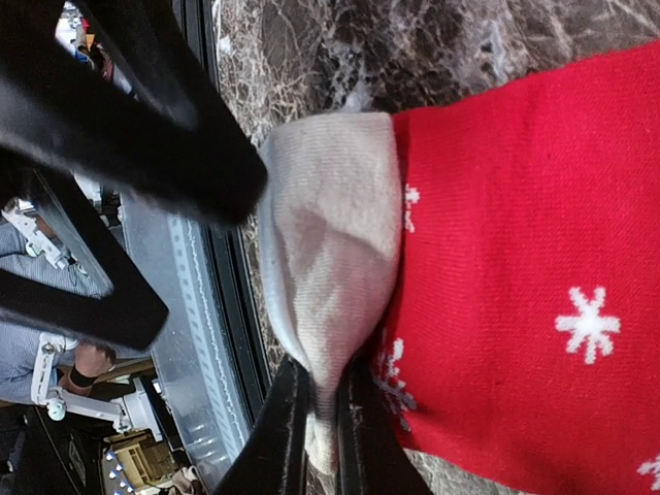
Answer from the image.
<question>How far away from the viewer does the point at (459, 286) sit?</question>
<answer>6.1 cm.</answer>
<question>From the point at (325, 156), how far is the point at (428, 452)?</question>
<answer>7.3 cm.</answer>
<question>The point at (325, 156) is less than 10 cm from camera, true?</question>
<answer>Yes.</answer>
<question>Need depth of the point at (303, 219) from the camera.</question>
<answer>7.4 cm.</answer>
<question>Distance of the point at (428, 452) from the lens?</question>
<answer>7.4 cm.</answer>
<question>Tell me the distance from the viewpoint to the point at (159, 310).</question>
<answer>8.0 cm.</answer>
